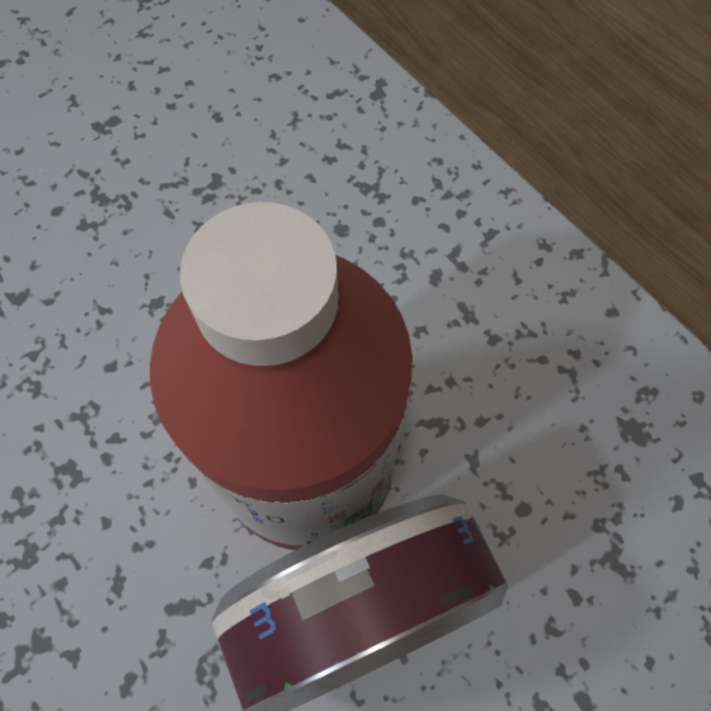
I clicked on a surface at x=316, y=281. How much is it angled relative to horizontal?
0°
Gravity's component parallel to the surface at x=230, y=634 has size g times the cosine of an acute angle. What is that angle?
31°
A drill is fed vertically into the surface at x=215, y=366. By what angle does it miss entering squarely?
57°
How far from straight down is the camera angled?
22°
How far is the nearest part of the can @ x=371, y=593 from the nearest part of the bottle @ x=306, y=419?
0.7 centimeters
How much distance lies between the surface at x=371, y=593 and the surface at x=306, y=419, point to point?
5.3 centimeters
